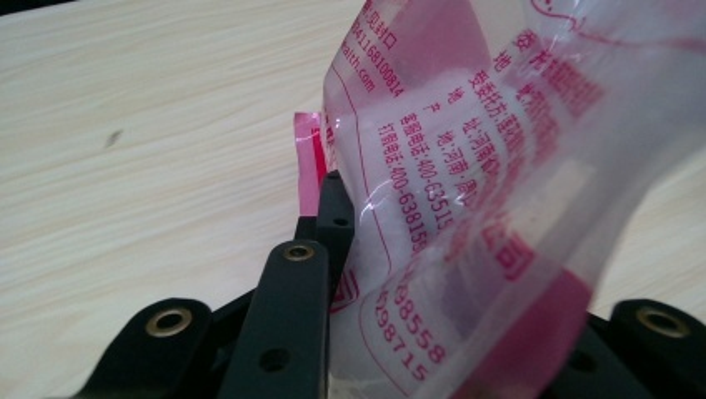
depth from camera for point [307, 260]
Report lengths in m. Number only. 0.075
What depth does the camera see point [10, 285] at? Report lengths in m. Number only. 0.188
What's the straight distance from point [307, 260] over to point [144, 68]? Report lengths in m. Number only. 0.295
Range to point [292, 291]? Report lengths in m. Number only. 0.065
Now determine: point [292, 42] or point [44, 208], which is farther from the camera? point [292, 42]
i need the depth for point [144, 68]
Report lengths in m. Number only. 0.292
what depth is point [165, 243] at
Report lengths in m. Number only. 0.201
